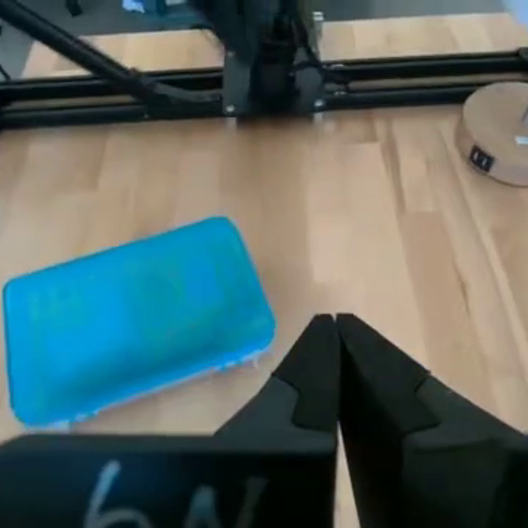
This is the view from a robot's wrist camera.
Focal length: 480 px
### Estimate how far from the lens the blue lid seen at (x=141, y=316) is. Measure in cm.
About 40.8 centimetres.

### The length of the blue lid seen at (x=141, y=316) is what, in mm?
Somewhere around 215 millimetres.

